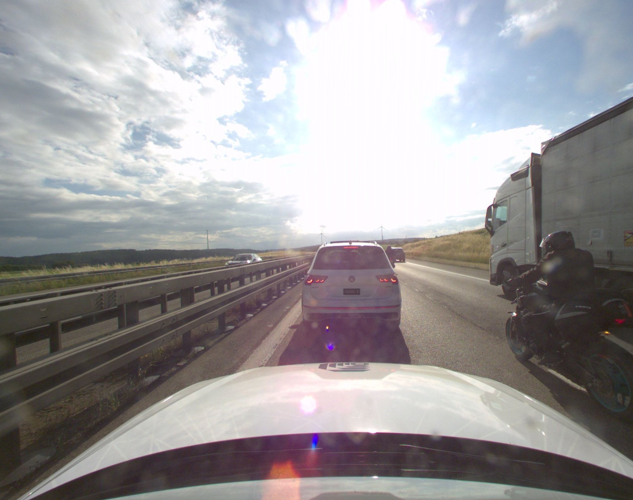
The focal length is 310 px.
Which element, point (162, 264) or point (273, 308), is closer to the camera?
point (273, 308)

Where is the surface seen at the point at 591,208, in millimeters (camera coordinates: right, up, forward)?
(5265, 782, 5457)

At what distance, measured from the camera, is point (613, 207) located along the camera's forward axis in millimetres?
4974

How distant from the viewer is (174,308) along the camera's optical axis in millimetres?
4623

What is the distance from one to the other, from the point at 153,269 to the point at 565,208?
28284 millimetres

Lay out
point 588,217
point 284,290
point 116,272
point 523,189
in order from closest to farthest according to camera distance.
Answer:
1. point 588,217
2. point 523,189
3. point 284,290
4. point 116,272

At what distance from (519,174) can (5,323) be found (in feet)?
32.6

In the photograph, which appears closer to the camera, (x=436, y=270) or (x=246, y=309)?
(x=246, y=309)

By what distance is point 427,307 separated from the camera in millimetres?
7578

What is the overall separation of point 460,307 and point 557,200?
10.5 feet

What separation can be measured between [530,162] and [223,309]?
8.36 metres

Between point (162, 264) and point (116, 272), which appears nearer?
point (116, 272)

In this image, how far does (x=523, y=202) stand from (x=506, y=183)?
123 centimetres

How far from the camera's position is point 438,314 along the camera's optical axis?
6.79 metres

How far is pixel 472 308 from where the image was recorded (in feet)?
23.3

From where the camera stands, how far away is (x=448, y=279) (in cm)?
1427

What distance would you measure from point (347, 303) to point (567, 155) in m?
5.64

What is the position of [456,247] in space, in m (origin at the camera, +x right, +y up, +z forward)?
(23.61, 0.35, 49.95)

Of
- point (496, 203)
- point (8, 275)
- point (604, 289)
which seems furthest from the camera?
point (8, 275)

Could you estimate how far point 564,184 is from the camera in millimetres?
6173

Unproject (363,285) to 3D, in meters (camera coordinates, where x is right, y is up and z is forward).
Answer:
(0.82, -0.61, 5.17)

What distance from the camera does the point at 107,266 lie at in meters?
23.3

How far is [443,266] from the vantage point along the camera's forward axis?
24758 mm
